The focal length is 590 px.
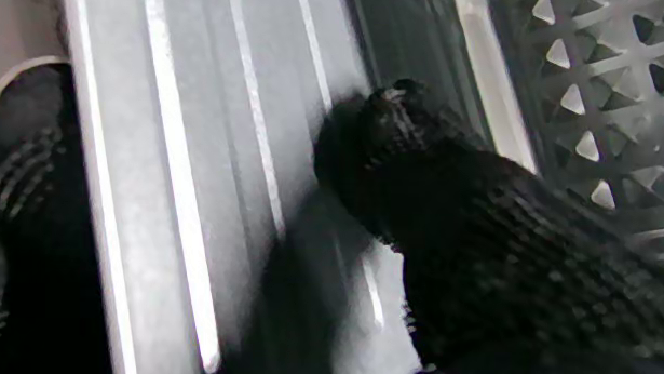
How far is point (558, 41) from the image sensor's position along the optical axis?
276mm

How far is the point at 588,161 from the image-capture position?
0.280 m

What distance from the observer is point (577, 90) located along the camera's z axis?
27.6 centimetres

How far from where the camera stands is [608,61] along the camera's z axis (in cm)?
26.7

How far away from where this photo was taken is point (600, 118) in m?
0.273

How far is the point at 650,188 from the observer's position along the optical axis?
0.880 ft

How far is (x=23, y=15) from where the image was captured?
0.156 metres
